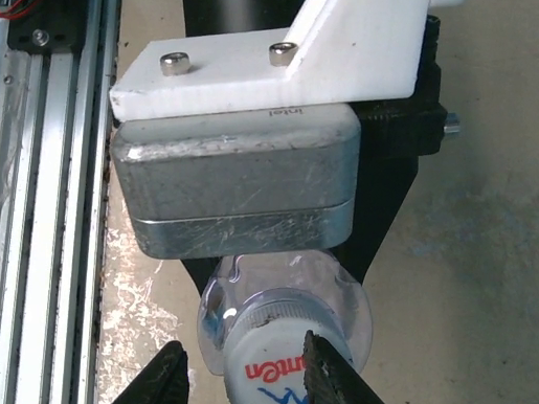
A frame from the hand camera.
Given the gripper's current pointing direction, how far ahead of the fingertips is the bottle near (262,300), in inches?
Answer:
0.6 inches
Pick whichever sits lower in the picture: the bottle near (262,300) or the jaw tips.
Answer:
the jaw tips
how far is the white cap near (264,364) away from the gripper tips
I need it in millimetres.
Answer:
5 millimetres
